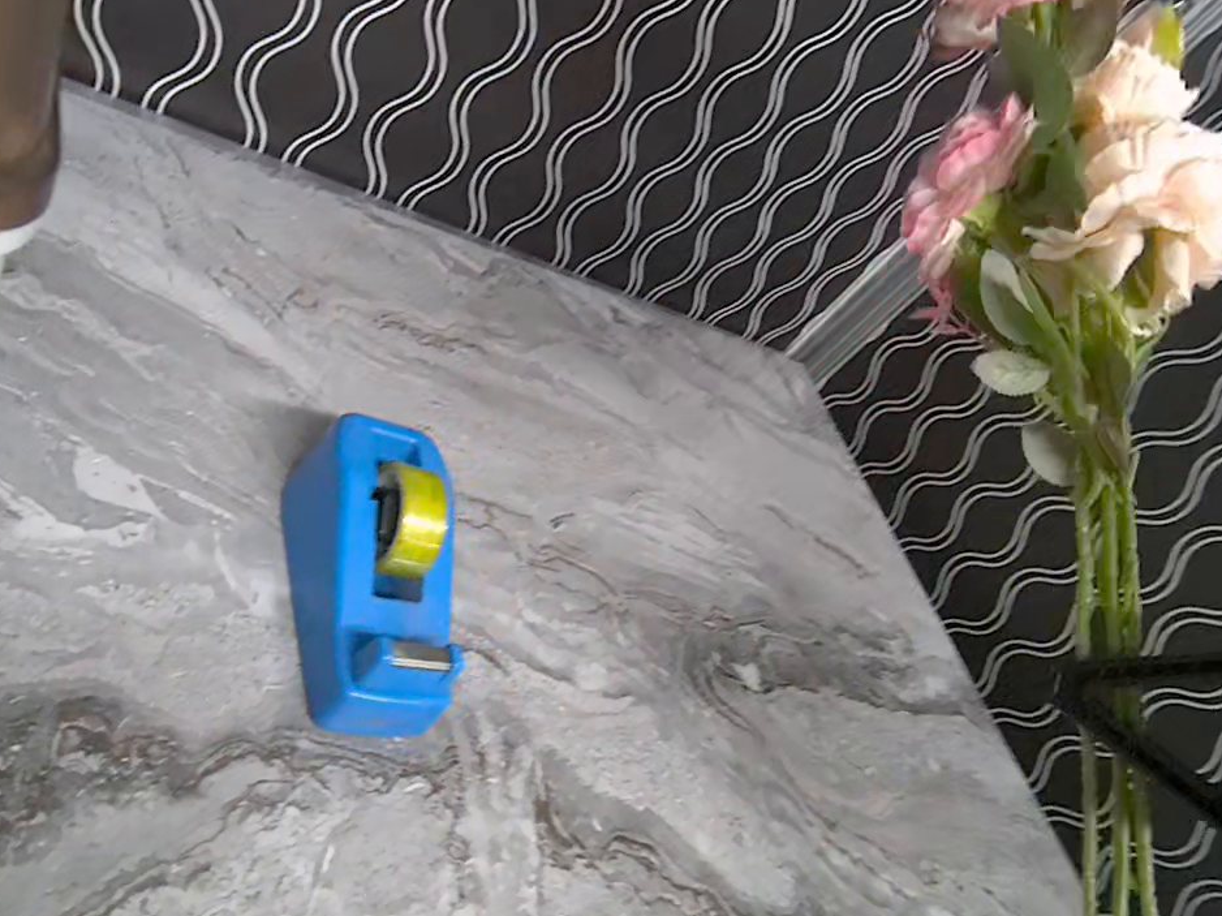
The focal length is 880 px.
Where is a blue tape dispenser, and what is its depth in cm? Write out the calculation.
Position in the image: (370, 489)
Endpoints: (360, 416), (384, 736)
Apparent span = √((384 - 360)² + (736 - 416)²) = 321 px
Real span ≈ 11.7 cm
Depth = focal length · real span / apparent span = 880 · 11.7 / 321 = 32.1 cm
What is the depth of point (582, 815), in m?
0.383
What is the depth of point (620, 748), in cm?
41.7
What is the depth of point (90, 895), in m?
0.256
